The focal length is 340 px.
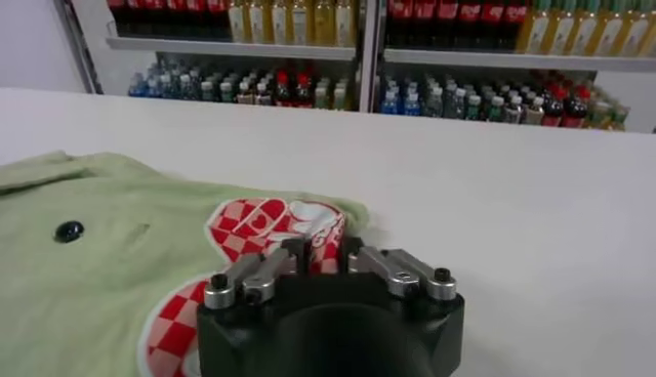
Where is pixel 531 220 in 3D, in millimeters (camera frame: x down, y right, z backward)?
(23, 149, -249)

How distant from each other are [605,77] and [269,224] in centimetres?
158.1

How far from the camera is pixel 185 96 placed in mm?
1254

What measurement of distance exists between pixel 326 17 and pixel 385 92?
1.109ft

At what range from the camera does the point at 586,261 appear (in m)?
0.216

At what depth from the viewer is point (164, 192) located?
0.268 m

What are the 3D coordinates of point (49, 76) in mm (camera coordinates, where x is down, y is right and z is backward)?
(-638, -1586, -1872)

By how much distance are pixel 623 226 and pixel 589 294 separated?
0.302 feet

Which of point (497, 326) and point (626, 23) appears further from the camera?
point (626, 23)

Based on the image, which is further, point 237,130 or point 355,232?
point 237,130

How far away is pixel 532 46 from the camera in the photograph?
106.5 cm

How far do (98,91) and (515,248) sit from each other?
4.520ft

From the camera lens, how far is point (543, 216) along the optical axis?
255 millimetres

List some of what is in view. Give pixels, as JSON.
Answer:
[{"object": "shirt", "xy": [113, 266]}]

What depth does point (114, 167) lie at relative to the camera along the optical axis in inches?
11.44

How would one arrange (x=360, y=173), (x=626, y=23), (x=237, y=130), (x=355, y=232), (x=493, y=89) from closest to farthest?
(x=355, y=232) < (x=360, y=173) < (x=237, y=130) < (x=626, y=23) < (x=493, y=89)

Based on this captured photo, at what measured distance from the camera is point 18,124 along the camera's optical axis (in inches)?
14.18

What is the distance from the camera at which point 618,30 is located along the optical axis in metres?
1.011
